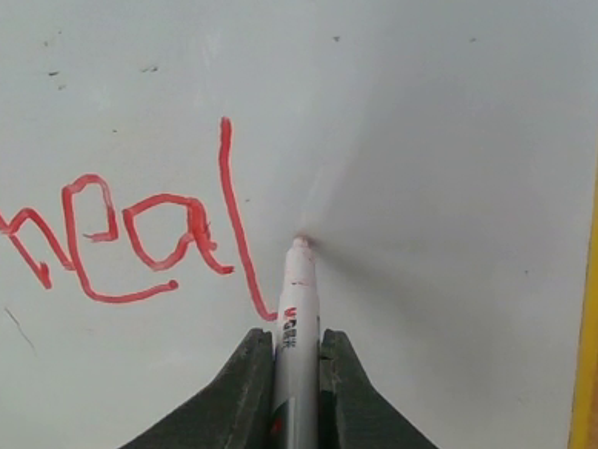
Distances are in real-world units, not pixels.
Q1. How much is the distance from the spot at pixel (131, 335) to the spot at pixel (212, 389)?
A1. 5.0 inches.

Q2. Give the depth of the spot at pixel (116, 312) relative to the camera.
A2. 8.6 inches.

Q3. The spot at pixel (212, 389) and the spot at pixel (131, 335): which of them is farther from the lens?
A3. The spot at pixel (131, 335).

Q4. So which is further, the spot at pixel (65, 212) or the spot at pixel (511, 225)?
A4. The spot at pixel (65, 212).

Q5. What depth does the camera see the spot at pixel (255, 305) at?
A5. 8.2 inches.

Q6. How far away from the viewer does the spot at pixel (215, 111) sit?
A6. 6.8 inches.

